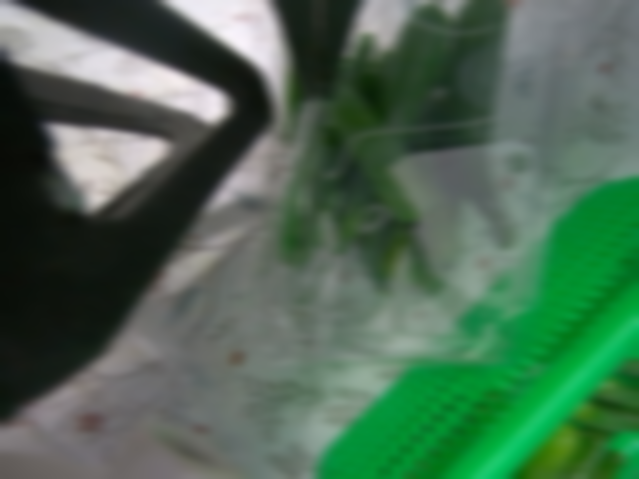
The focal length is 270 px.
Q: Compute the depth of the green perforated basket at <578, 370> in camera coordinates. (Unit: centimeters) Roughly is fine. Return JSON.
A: {"estimate_cm": 9}
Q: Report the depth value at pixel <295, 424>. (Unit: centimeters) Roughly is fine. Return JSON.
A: {"estimate_cm": 18}
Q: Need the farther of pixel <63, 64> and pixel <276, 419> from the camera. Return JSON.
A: {"estimate": "pixel <276, 419>"}
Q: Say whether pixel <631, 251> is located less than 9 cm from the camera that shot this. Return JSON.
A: {"estimate": false}
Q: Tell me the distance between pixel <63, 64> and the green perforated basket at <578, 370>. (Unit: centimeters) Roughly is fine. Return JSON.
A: {"estimate_cm": 26}
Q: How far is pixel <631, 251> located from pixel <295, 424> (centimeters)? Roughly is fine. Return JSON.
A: {"estimate_cm": 21}
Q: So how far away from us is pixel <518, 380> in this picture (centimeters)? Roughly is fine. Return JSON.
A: {"estimate_cm": 12}
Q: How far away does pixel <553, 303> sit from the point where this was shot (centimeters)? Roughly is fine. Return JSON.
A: {"estimate_cm": 14}
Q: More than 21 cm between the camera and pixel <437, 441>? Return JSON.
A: {"estimate": false}
